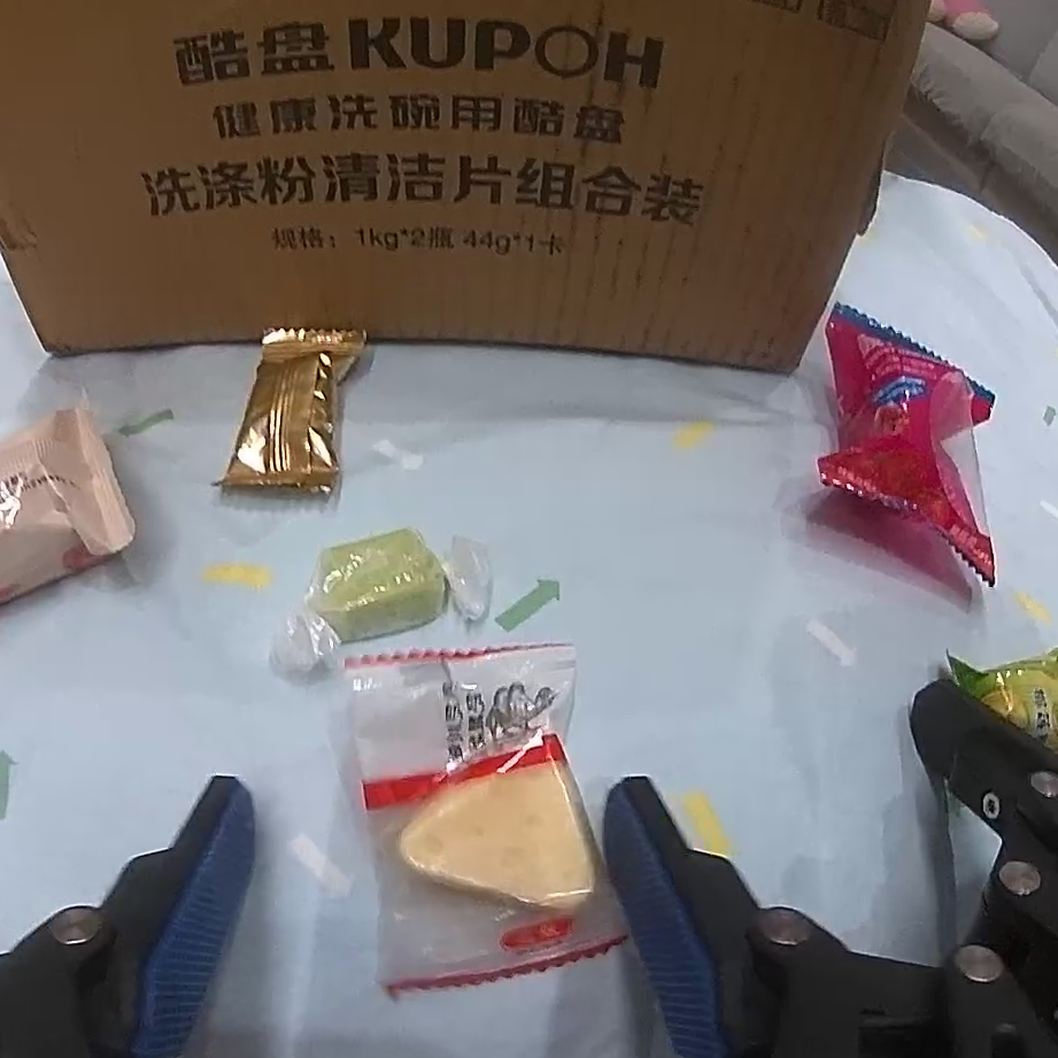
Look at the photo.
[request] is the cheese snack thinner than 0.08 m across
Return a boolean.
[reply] true
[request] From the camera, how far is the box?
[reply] 0.123 m
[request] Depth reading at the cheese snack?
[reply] 0.117 m
